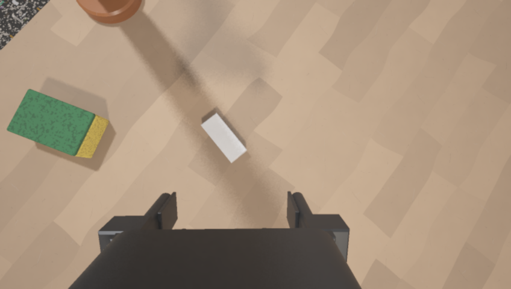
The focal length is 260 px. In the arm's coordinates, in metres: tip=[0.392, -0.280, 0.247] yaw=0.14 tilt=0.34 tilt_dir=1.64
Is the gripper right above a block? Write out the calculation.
Block: at (223, 138)
Going straight down, the gripper lands at: (237, 191)
Gap right in the picture ≈ -0.017 m
Gap up in the picture ≈ 0.072 m
Picture right, in the arm's axes = (cos(yaw), sin(yaw)) = (cos(0.14), sin(0.14)) = (0.990, 0.140)
Picture up, in the arm's axes = (-sin(yaw), cos(yaw)) = (-0.140, 0.990)
Move = gap right × picture right + gap up × picture up = -0.017 × (0.990, 0.140) + 0.072 × (-0.140, 0.990) = (-0.027, 0.069) m
Target = tip + move = (0.392, -0.280) + (-0.027, 0.069) = (0.365, -0.211) m
Distance to move = √((-0.027)² + 0.069²) = 0.074 m
Lined up (within 0.02 m)? 0.074 ≥ 0.02, so no
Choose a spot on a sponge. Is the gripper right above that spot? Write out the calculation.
Sponge: at (58, 124)
Going straight down, the gripper lands at: (237, 191)
Gap right in the picture ≈ -0.219 m
Gap up in the picture ≈ 0.084 m
Picture right, in the arm's axes = (cos(yaw), sin(yaw)) = (cos(0.14), sin(0.14)) = (0.990, 0.140)
Picture up, in the arm's axes = (-sin(yaw), cos(yaw)) = (-0.140, 0.990)
Move = gap right × picture right + gap up × picture up = -0.219 × (0.990, 0.140) + 0.084 × (-0.140, 0.990) = (-0.229, 0.052) m
Target = tip + move = (0.392, -0.280) + (-0.229, 0.052) = (0.163, -0.228) m
Distance to move = √((-0.229)² + 0.052²) = 0.235 m
Lined up (within 0.02 m)? 0.235 ≥ 0.02, so no
